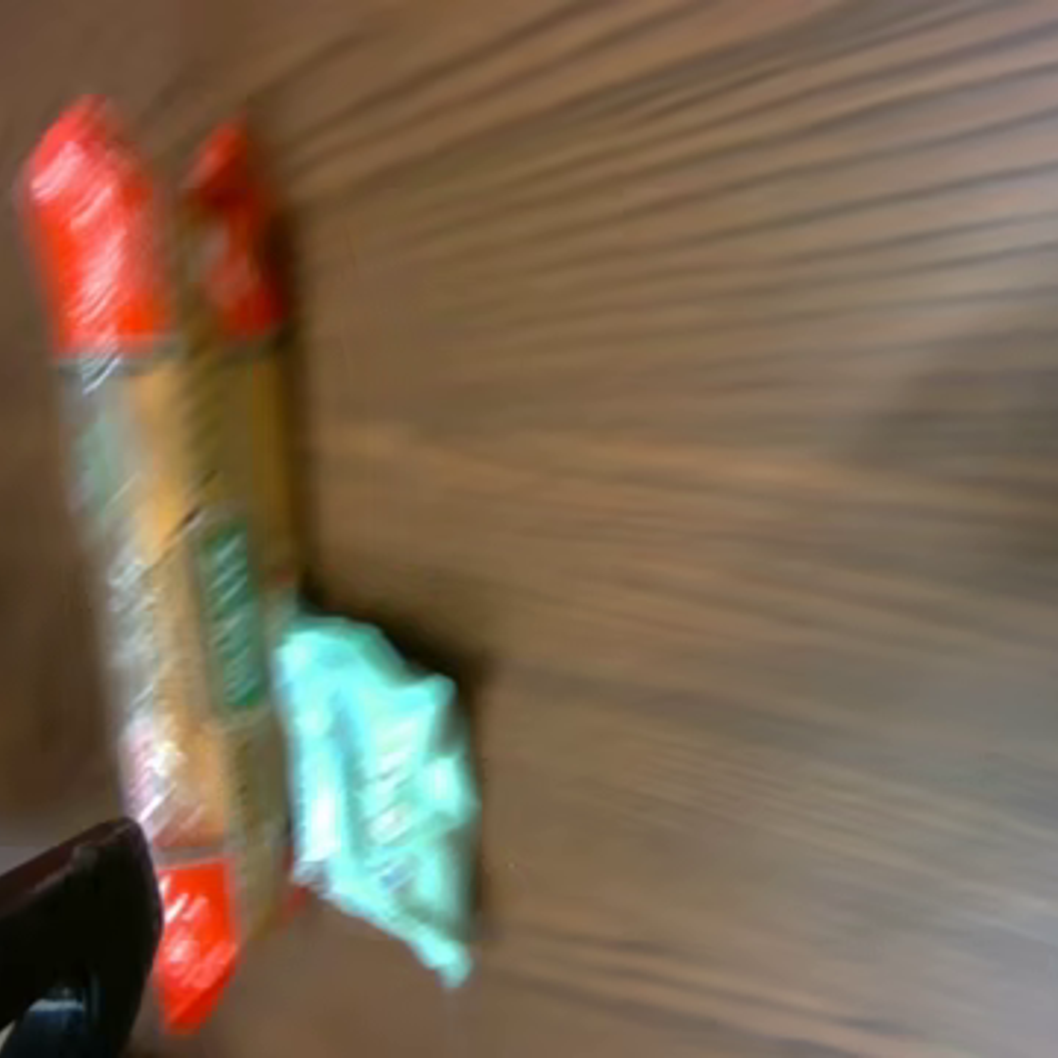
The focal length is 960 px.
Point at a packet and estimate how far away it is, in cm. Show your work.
Pixel: (157, 504)
Opposite edges: (96, 572), (249, 546)
Size in pixels = √((249 - 96)² + (572 - 546)²) = 155 px
True size ≈ 5.3 cm
Distance = focal length · true size / size in pixels = 960 · 5.3 / 155 = 32.8 cm
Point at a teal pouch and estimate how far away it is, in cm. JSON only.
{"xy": [383, 797], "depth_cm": 31.8}
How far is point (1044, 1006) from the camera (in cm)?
24.3
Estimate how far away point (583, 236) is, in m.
0.257
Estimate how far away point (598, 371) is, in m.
0.265
